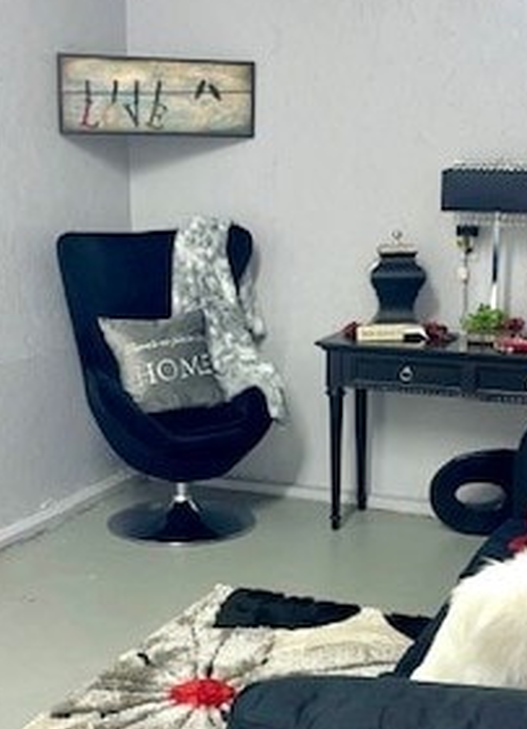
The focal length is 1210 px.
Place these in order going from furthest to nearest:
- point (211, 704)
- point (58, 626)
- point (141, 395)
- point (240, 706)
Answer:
point (141, 395), point (58, 626), point (211, 704), point (240, 706)

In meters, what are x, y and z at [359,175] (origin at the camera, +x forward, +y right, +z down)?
(4.58, 0.36, -0.71)

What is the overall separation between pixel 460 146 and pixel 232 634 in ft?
6.58

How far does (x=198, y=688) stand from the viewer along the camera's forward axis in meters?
3.10

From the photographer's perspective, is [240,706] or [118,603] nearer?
[240,706]

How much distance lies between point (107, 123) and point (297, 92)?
2.38 ft

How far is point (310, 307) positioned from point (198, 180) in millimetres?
686

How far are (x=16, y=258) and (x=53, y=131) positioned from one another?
0.51m

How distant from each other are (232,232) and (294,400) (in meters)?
0.72

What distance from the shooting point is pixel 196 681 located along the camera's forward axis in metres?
3.15

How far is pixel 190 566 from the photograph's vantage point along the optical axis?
4.07 metres

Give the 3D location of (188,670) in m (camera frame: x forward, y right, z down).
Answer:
(3.22, -0.20, 0.82)

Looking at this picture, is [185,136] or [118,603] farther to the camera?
[185,136]

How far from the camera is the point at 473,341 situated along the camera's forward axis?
165 inches

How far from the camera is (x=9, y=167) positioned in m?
4.28

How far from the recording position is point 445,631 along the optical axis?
182 cm

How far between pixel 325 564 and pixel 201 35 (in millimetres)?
2126

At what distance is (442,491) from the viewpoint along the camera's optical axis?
3.71 meters

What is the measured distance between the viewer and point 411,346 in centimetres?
418

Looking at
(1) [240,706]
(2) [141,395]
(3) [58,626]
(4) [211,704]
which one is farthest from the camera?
(2) [141,395]

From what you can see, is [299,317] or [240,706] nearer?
[240,706]

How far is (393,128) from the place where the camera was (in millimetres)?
4497

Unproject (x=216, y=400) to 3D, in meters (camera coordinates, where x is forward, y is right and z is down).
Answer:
(4.48, -0.17, 0.14)
